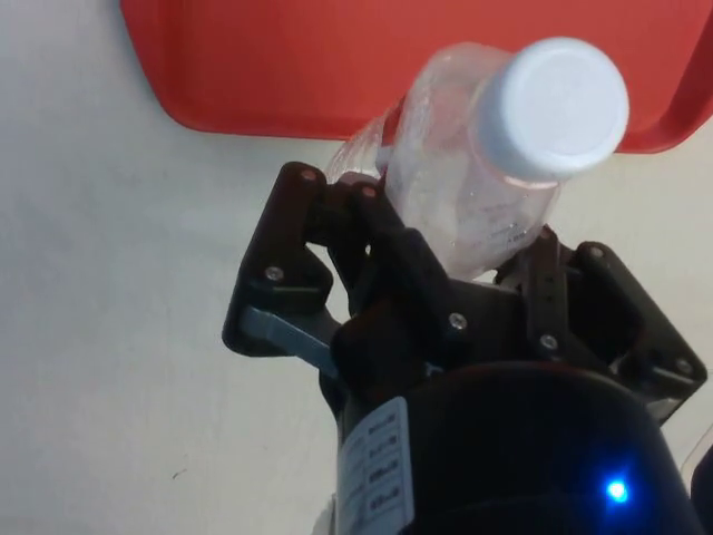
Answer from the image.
How far off is the point at (58, 434) from whoever took this picture? (in cm) Reply in plain English.
The point at (58, 434) appears at a camera distance of 55.0 centimeters.
Distance of the point at (84, 486) from camera < 50 centimeters? Reply YES or NO.
NO
Distance of the point at (123, 302) from the lens? (in cm) Reply in plain English.
The depth of the point at (123, 302) is 48.2 centimeters.
Could you check which is nearer to the camera, the point at (96, 501) or the point at (627, 208)? Reply in plain English.
Between the point at (96, 501) and the point at (627, 208), the one closer to the camera is the point at (627, 208).
Distance, the point at (58, 434) to the point at (130, 353)? (in cm) Reply in plain English.
The direct distance between the point at (58, 434) and the point at (130, 353) works out to 10.5 centimeters.
Please report the distance between the lens and the point at (64, 330). (in cm) Reply in plain English.
The camera's distance to the point at (64, 330) comes out to 48.7 centimeters.
How much distance separates the camera from the point at (130, 353)? (in cm) Reply in plain English.
The camera sees the point at (130, 353) at a depth of 51.2 centimeters.
Q: distance between the point at (627, 208) and the point at (96, 501)? (in cm) Reply in plain English.
The direct distance between the point at (627, 208) and the point at (96, 501) works out to 51.3 centimeters.
